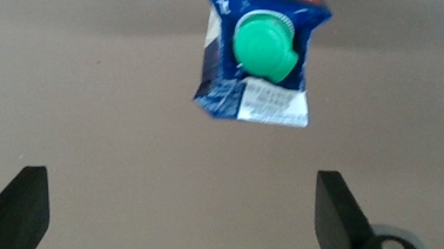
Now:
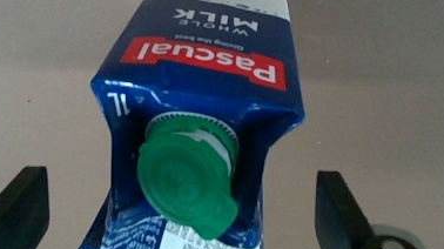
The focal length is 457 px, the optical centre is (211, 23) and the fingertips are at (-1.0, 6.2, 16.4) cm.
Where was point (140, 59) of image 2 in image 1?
out of view
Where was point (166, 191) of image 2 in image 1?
[252, 54]
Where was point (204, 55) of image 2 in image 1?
out of view
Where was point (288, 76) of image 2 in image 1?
out of view
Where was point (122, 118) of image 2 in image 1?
[226, 15]
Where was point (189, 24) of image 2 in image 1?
out of view
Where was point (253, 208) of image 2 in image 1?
[301, 70]
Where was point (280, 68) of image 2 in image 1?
out of view
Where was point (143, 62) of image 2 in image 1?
out of view
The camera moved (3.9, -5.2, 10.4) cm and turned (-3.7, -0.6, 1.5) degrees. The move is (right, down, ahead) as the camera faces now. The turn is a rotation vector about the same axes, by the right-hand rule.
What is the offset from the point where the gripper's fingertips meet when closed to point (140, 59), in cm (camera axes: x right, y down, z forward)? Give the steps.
In image 1: out of view, so can't triangulate
Depth ~ 16.1 cm
Right of the camera = (x - centre x) * depth / focal length = (140 - 211) * 16.1 / 457 = -2.5 cm
Down from the camera = (y - centre y) * depth / focal length = (59 - 23) * 16.1 / 457 = 1.3 cm
From the fingertips = (right, down, depth) - fingertips = (-2.5, 1.3, 16.1) - (-1.0, 6.2, 16.4) = (-1.5, -4.9, -0.3) cm
Between the fingers? no
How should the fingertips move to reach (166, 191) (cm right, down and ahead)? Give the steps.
In image 1: (252, 54)
Lens distortion: small
With the camera's turn undone = (252, 54) rotated by (3.7, 0.6, -1.5) degrees = (257, 23)
Parallax in y = 23 - 191 = -168 px
Pixels from centre = 23 - 23 = 0 px
Depth = (focal length * move down - pixels from centre * move ahead) / parallax = (457 * (-5.2) - 0 * 10.4) / (-168) = (-2376.4 - 0) / (-168) = -2376.4 / (-168) = 14.1 cm
Right of the camera = (x - centre x) * depth / focal length = (166 - 211) * 14.1 / 457 = -1.4 cm
Down from the camera = (y - centre y) * depth / focal length = (191 - 23) * 14.1 / 457 = 5.2 cm
From the fingertips = (right, down, depth) - fingertips = (-1.4, 5.2, 14.1) - (-1.0, 6.2, 16.4) = (-0.4, -1.0, -2.3) cm
Between the fingers? maybe
